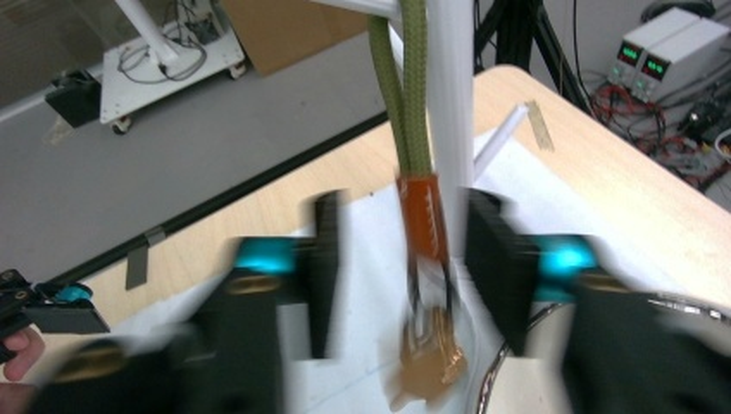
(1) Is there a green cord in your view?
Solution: Yes, a green cord hangs down from the top of the view.
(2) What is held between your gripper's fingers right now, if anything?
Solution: Nothing, the fingers look open
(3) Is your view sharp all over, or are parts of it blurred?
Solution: The gripper's fingers and the lower end of the hanging object are blurred, while the background is clearer.
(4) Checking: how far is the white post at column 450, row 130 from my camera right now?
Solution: ~6.5 inches.
